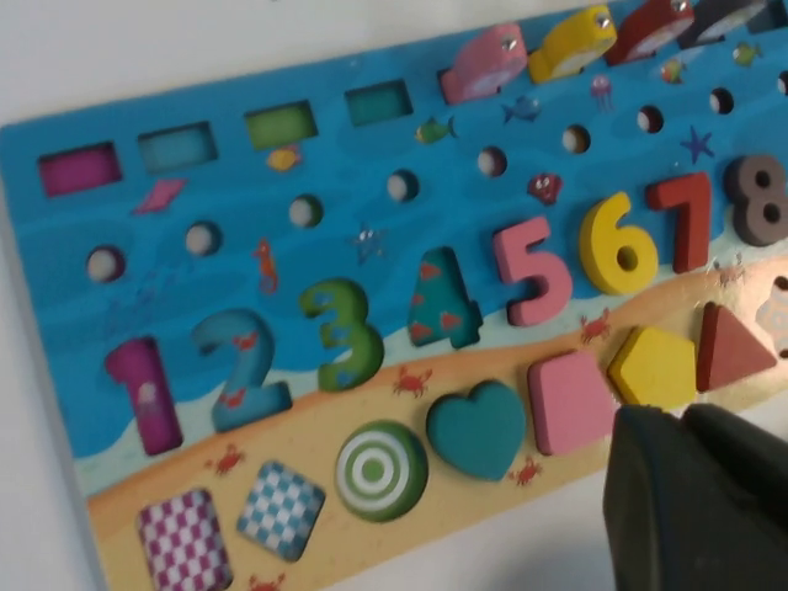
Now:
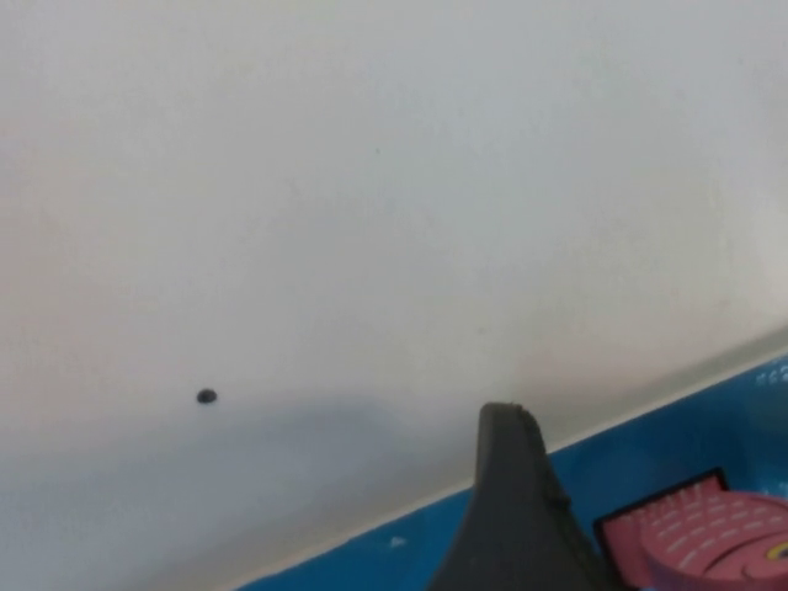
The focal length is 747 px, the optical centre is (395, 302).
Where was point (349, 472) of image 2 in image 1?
[327, 50]
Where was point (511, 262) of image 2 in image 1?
out of view
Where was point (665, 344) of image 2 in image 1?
[470, 21]
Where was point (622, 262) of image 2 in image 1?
out of view
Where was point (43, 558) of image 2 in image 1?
[189, 61]
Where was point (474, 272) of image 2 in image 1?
out of view
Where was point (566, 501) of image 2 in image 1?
on the gripper
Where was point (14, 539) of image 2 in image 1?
[176, 51]
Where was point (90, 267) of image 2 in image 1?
out of view
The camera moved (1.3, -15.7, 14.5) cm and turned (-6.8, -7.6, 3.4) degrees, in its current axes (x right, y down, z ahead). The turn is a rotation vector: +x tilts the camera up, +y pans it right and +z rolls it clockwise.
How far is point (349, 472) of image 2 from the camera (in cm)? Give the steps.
In image 1: (327, 50)
Lens distortion: small
Without the rotation = (327, 50) rotated by (6.8, 7.6, -3.4) degrees = (407, -50)
Disparity in y = -50 - 472 = -522 px
Pixels from centre = -50 - 302 = -352 px
Depth = (focal length * move down - pixels from centre * move ahead) / disparity = (747 * (-15.7) - (-352) * 14.5) / (-522) = (-11727.9 - (-5104)) / (-522) = -6623.9 / (-522) = 12.7 cm
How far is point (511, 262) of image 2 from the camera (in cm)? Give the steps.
In image 1: out of view, so can't triangulate
Depth by eye ~ 13.2 cm
